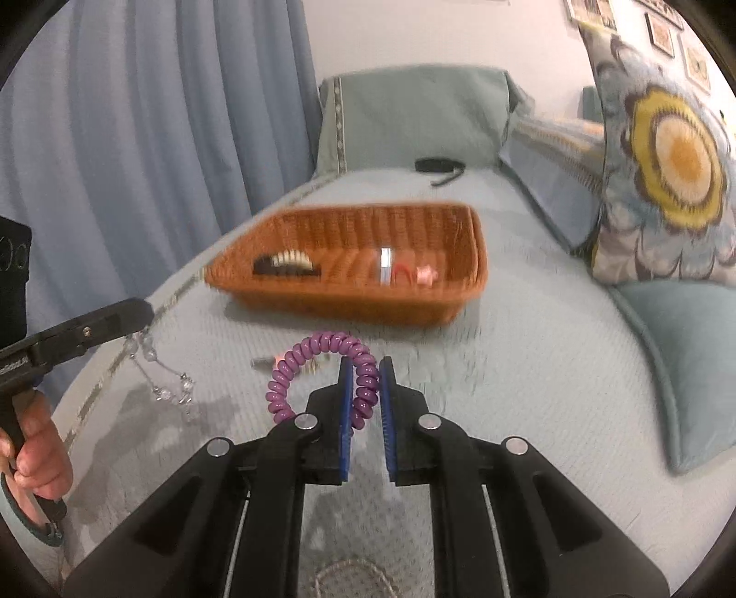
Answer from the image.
What's the straight distance from pixel x=498, y=437 over to the wicker basket located at x=368, y=299?
A) 210 mm
B) 142 mm
B)
Which sits closer to the camera, pixel x=498, y=437 or the wicker basket located at x=368, y=299, in this frame?
A) the wicker basket located at x=368, y=299
B) pixel x=498, y=437
B)
For this image, determine the depth of the bed cover located at x=529, y=368.
A) 98 mm
B) 210 mm
C) 451 mm
B)
Work out how far pixel x=563, y=399 is from the camera's viewpoint.
A) 180 mm
B) 43 mm
C) 88 mm
A)
Out of pixel x=459, y=438 and pixel x=569, y=256, which one is the farther away?
A) pixel x=459, y=438
B) pixel x=569, y=256
B)
Tell me how far into the scene pixel x=179, y=422 sits, measured from the camera.
A) 1644 mm
B) 198 mm
C) 812 mm
D) 401 mm
B)
